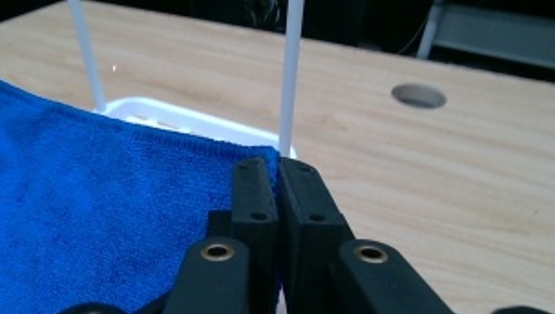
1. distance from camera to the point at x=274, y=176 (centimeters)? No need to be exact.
approximately 11 centimetres
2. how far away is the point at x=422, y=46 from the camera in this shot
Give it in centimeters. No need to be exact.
approximately 156 centimetres
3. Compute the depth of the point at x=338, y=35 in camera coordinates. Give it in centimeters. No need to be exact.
approximately 172 centimetres
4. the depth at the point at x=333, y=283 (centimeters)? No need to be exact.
approximately 7 centimetres
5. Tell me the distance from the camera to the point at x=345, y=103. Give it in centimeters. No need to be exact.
approximately 38 centimetres
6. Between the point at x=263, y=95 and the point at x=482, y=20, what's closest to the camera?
the point at x=263, y=95
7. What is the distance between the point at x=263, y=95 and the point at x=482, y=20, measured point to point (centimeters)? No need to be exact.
approximately 137 centimetres
